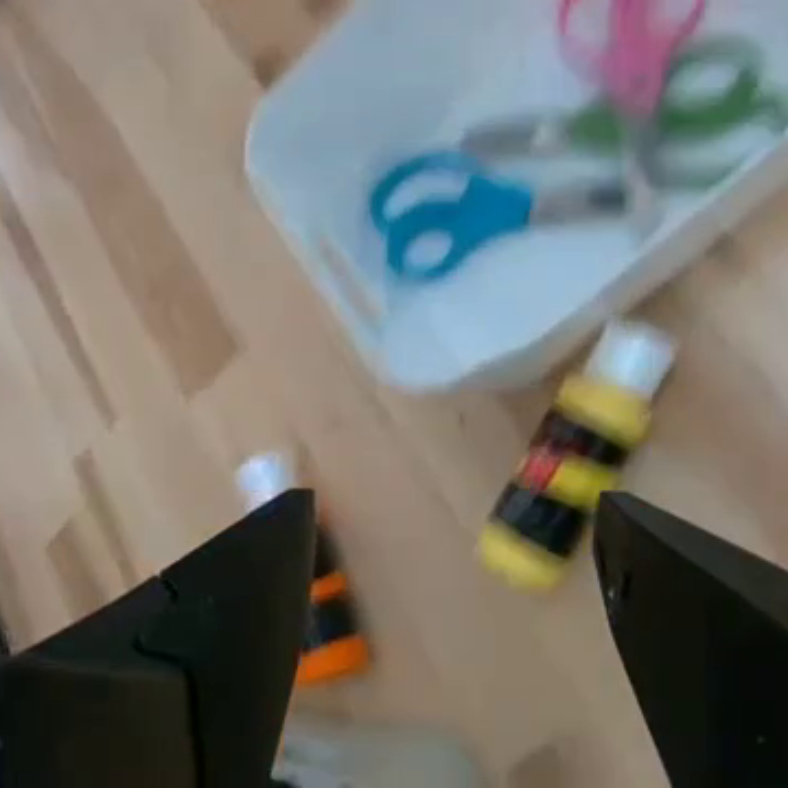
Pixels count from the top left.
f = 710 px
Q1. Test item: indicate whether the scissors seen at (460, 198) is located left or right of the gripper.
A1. Right.

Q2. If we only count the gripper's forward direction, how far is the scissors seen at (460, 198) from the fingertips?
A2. 8.8 inches.

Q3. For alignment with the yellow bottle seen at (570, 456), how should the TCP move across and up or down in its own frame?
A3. Right: 2.1 inches, then down: 2.0 inches.

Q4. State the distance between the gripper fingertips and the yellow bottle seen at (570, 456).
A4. 5.9 inches.

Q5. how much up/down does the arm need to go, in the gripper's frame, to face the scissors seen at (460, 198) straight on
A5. Up: 1.1 inches.

